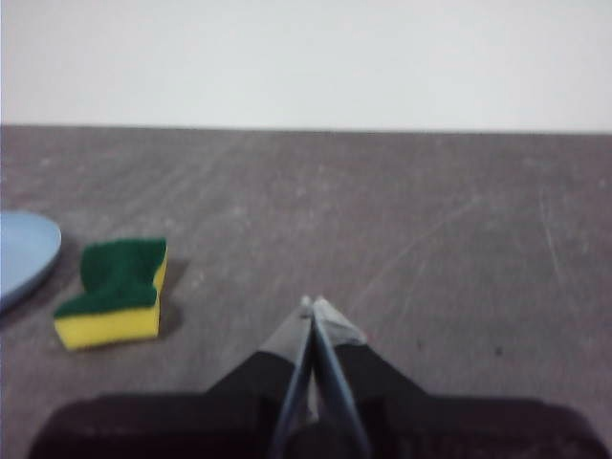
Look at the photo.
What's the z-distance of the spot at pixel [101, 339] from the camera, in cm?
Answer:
28.8 cm, roughly.
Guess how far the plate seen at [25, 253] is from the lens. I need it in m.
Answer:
Somewhere near 0.414 m.
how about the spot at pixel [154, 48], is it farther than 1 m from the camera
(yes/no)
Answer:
no
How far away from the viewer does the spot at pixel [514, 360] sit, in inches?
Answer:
Somewhere near 11.5 in.
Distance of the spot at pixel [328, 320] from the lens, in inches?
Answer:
Close to 4.5 in.
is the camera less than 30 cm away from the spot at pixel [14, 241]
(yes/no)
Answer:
no
